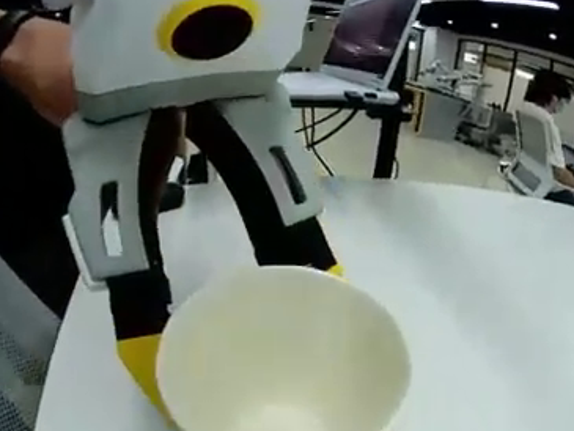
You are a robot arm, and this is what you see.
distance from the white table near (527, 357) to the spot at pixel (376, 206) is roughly 11.3 inches
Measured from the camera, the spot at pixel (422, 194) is 21.0 inches away.
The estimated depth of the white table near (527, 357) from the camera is 9.1 inches.
